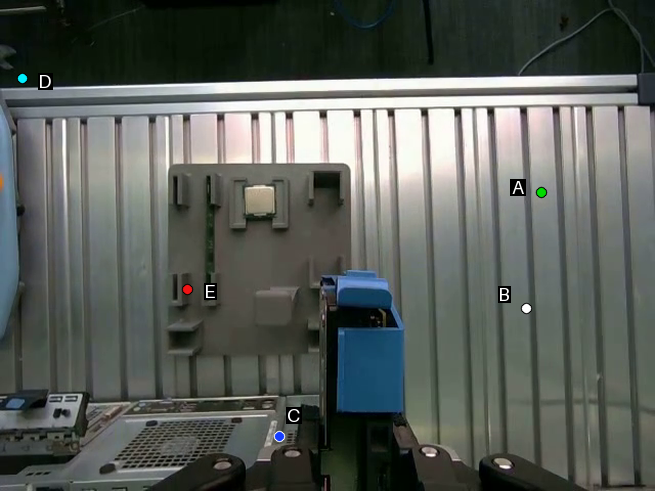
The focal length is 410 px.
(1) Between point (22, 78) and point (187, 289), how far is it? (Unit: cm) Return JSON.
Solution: {"answer_cm": 127.9}
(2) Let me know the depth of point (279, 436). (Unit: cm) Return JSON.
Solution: {"answer_cm": 35.9}
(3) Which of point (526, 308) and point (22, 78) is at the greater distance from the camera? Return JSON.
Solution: {"answer": "point (22, 78)"}
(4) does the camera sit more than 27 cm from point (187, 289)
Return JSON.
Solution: {"answer": true}
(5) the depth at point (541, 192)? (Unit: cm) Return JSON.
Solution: {"answer_cm": 47.4}
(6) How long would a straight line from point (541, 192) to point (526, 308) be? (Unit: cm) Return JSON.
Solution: {"answer_cm": 13.7}
